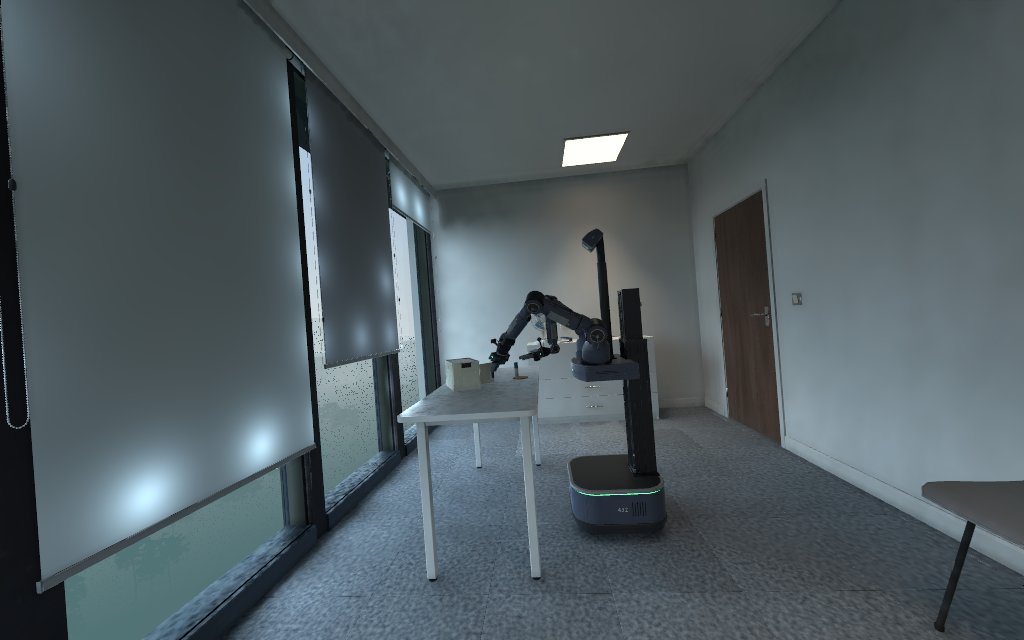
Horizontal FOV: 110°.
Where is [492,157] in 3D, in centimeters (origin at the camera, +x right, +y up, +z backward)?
(-19.4, 161.3, -356.5)

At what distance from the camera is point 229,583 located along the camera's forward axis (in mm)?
1518

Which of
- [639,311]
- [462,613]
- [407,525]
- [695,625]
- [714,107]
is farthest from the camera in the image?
[714,107]

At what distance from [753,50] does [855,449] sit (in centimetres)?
255.7

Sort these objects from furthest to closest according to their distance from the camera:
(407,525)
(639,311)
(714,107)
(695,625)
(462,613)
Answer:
(714,107), (407,525), (639,311), (462,613), (695,625)

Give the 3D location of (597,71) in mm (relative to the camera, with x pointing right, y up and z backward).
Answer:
(576, 1673, -2418)

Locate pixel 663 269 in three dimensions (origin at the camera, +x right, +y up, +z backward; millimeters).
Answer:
(1727, 576, -4095)

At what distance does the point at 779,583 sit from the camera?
1.426m

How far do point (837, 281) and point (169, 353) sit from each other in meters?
3.272

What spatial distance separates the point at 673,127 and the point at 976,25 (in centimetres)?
196.0

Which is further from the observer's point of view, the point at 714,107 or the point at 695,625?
the point at 714,107

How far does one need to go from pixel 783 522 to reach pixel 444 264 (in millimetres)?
3714

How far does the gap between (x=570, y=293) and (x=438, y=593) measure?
10.505 feet

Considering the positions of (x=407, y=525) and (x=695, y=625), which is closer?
(x=695, y=625)

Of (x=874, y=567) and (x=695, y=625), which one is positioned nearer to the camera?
(x=695, y=625)

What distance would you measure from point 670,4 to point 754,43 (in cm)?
75.9

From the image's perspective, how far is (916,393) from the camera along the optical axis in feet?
5.698

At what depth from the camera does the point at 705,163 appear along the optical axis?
365.3 cm

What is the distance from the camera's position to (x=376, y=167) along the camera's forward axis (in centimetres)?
292.0

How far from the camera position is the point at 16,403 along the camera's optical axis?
2.966 feet

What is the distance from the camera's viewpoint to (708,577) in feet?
4.872

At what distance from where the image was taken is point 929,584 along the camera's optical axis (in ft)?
4.485

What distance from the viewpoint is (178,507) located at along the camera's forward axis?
4.024 feet
